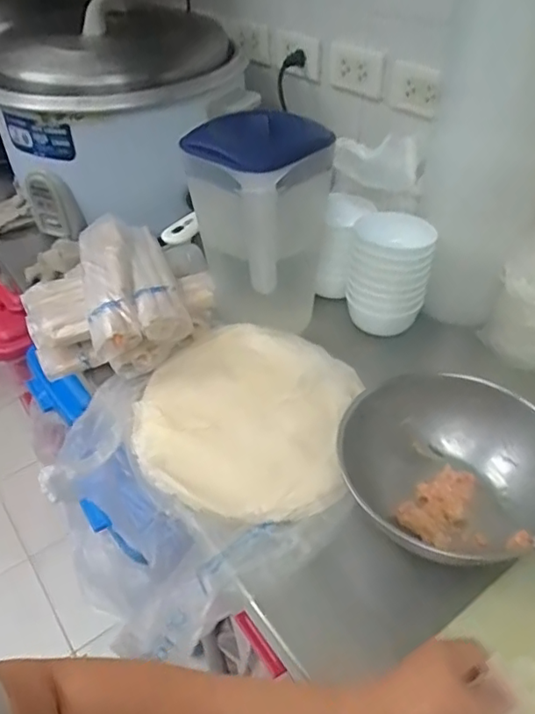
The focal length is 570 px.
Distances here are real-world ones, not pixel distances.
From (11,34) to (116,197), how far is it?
298 mm

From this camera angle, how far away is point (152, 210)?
3.624 feet

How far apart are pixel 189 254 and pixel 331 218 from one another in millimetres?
219

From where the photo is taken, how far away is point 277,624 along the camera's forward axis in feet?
1.694

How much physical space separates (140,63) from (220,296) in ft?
1.182

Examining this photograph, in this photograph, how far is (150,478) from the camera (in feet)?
2.005

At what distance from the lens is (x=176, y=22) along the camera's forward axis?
70.2 centimetres

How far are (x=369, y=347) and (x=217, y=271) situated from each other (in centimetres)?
24.8

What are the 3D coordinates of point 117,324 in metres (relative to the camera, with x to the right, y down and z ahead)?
(-0.185, -0.040, 0.703)

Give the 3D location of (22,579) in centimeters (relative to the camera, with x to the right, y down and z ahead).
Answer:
(-63.8, 57.9, 148.9)

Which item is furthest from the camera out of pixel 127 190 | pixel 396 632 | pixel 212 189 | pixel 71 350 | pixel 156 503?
pixel 127 190

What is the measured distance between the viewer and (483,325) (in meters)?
0.823

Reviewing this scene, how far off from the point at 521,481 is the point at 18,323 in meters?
1.214

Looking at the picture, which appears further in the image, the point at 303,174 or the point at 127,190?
the point at 127,190

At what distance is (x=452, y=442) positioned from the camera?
64.0cm

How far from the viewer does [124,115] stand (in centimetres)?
85.7

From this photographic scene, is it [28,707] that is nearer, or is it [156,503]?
[28,707]

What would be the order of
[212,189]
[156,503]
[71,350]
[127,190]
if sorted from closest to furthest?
1. [156,503]
2. [212,189]
3. [71,350]
4. [127,190]

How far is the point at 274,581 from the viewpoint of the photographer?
53.7 cm

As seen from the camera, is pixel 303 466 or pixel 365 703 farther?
pixel 303 466

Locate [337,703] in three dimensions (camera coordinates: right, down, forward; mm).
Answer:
(45, 221, 365)

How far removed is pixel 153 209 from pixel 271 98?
298mm

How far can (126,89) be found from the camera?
0.832 m
